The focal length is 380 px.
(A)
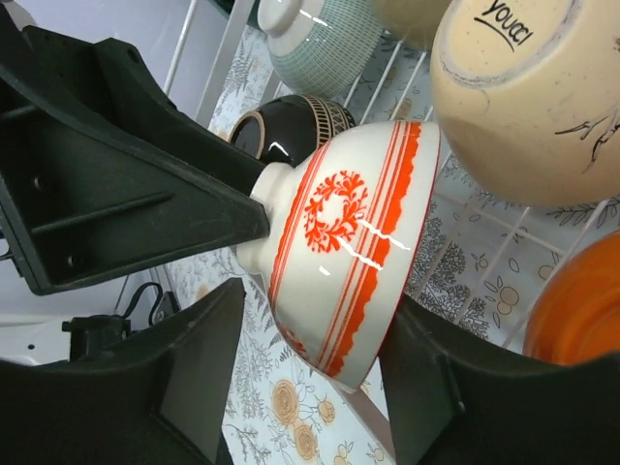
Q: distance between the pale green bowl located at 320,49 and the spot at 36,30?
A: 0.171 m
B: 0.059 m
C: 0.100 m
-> A
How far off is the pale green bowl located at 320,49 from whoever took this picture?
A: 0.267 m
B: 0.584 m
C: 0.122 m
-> A
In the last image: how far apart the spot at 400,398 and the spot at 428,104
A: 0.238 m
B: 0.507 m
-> A
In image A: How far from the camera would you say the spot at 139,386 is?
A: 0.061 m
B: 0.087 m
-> A
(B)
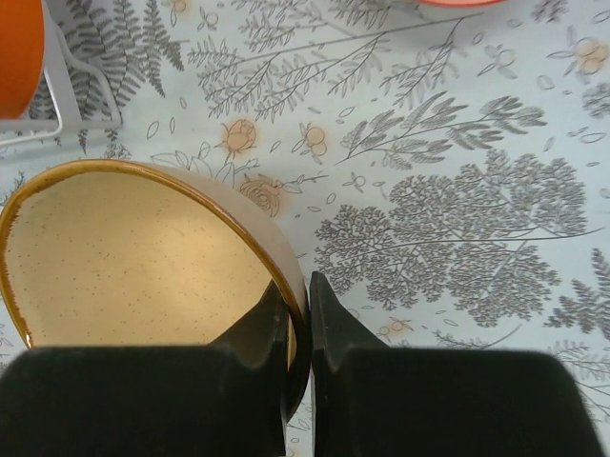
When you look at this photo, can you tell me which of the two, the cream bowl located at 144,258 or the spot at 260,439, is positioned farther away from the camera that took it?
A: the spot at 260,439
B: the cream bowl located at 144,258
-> B
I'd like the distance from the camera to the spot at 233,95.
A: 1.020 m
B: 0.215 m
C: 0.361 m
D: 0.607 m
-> B
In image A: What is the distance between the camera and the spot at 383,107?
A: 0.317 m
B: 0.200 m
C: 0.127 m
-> A
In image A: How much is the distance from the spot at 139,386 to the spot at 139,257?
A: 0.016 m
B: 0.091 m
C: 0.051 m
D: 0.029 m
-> B
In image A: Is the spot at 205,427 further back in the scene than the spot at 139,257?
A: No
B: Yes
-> A
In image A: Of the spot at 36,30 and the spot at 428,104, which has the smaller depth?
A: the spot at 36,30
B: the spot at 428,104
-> A
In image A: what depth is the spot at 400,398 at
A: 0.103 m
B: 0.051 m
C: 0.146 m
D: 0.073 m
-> A
